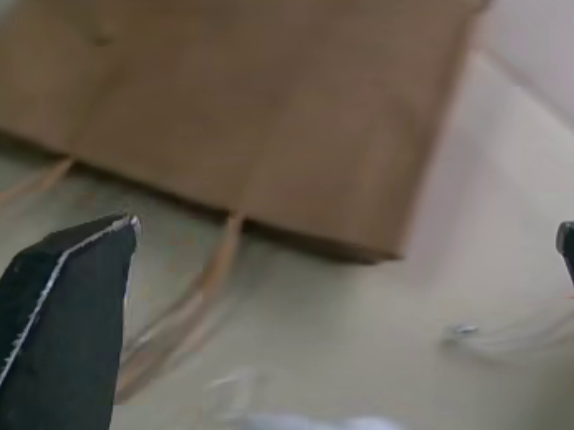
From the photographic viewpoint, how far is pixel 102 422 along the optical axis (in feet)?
0.28

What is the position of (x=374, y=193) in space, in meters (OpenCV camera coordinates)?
(0.034, -0.009, 0.252)

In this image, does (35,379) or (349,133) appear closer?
(35,379)

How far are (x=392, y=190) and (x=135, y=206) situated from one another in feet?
0.33

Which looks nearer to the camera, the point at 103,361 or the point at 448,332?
the point at 103,361

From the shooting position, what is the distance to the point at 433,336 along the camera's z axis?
235mm

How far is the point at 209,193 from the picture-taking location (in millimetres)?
254

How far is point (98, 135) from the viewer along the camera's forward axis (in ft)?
0.85

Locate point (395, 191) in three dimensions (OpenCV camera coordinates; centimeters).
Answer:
(4.2, -0.9, 25.2)

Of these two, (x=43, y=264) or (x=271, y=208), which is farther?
(x=271, y=208)

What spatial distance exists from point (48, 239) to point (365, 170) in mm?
182

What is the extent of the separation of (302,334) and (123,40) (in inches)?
5.64

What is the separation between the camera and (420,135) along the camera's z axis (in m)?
0.26

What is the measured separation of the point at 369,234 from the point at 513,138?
96 mm

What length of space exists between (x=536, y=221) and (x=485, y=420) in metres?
0.09

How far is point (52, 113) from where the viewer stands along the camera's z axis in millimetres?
262

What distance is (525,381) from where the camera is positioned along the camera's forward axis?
22.5cm

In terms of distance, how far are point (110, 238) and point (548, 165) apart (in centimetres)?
23.8

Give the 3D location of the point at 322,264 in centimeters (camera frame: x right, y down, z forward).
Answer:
(1.4, 1.8, 25.0)

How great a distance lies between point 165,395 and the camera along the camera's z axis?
0.22 m

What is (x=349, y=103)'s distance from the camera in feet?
0.88
